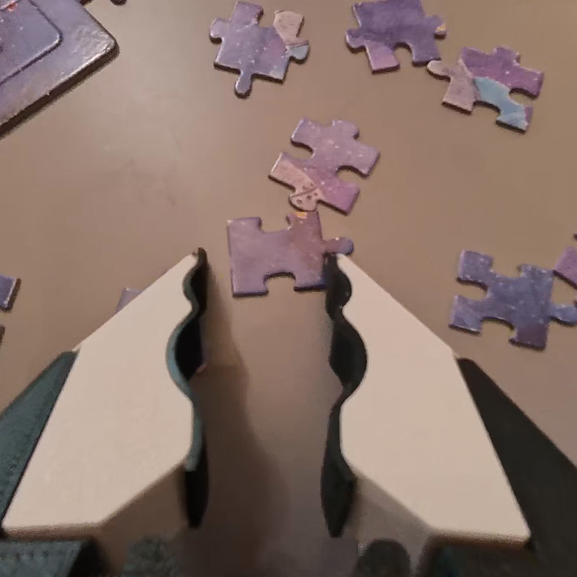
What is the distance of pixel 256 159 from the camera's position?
0.550 feet

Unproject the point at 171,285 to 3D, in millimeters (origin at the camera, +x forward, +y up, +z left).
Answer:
(113, 0, 29)

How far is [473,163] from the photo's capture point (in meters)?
0.171

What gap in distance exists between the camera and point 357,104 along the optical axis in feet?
0.578

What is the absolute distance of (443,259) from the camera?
0.160m

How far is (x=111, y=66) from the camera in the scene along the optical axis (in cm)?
17.7

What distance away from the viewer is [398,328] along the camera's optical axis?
0.101 meters

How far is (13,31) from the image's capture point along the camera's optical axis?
0.580 ft

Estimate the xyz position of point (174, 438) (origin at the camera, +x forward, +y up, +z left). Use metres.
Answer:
(0.074, -0.024, 0.019)

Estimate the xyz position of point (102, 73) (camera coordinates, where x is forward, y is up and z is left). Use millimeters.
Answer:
(176, 81, 71)

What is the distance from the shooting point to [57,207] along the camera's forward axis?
0.160 metres

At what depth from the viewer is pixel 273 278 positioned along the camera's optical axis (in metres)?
0.155
